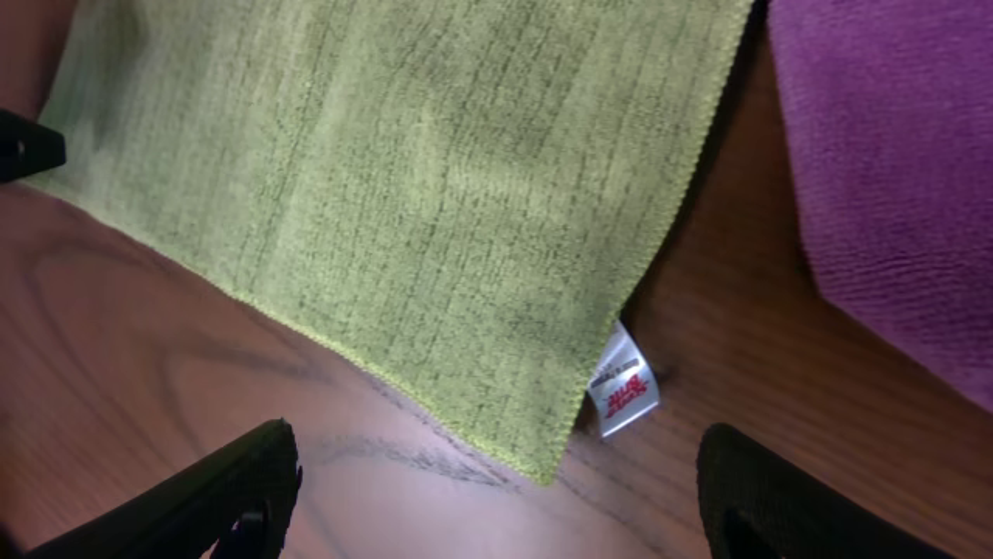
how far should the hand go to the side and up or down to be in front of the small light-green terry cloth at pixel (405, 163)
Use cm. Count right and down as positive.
[-3.2, -3.2]
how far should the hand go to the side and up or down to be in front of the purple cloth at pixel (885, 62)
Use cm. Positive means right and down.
[9.6, -6.8]
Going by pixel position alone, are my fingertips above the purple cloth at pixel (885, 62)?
no
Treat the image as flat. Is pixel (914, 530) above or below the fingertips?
below
